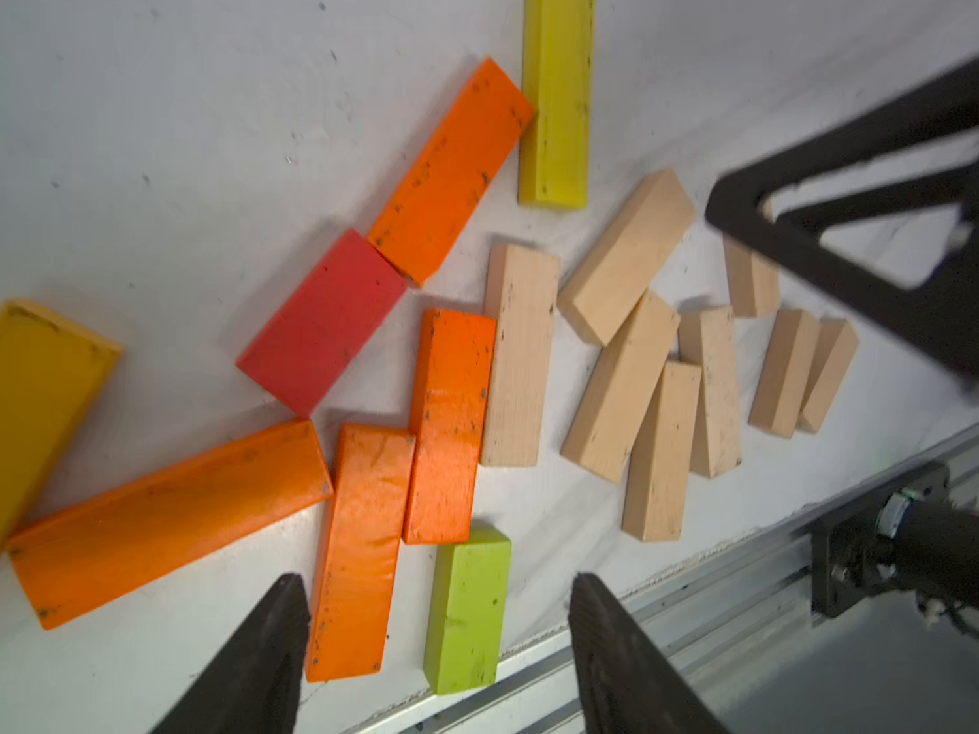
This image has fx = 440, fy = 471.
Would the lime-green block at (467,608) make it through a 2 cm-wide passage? No
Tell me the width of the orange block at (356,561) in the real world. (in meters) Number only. 0.031
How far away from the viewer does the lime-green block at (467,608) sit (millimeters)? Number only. 187
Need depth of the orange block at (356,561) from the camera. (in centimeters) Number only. 16.4
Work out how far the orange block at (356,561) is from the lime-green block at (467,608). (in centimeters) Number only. 5.7
